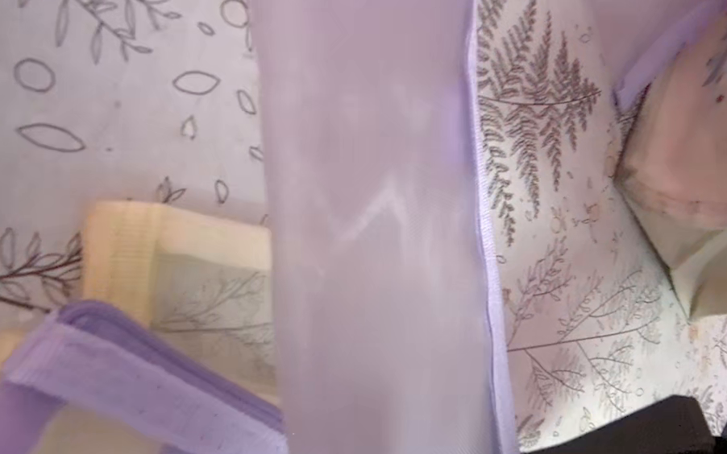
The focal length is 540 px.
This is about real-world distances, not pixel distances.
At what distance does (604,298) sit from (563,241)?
50mm

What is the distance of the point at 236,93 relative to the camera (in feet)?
0.43

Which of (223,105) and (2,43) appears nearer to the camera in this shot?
(2,43)

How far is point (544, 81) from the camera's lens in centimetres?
21.2

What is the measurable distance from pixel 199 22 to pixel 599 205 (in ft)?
0.65

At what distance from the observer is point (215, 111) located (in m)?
0.13

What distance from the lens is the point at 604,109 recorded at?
24.4cm

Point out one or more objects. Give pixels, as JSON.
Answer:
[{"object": "mesh", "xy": [368, 167]}]

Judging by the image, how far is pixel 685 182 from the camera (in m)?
0.25

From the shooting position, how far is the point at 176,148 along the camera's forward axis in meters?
0.12

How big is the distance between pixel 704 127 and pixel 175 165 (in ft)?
0.81

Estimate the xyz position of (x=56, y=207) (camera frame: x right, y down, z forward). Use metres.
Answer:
(-0.060, -0.004, 0.109)

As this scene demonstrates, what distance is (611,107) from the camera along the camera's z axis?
0.25m

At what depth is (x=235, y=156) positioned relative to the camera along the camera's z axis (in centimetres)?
13.2

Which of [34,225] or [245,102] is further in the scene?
[245,102]

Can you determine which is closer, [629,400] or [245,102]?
[245,102]

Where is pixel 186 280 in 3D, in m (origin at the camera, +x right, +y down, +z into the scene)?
(-0.041, 0.011, 0.127)

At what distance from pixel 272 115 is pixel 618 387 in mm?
235
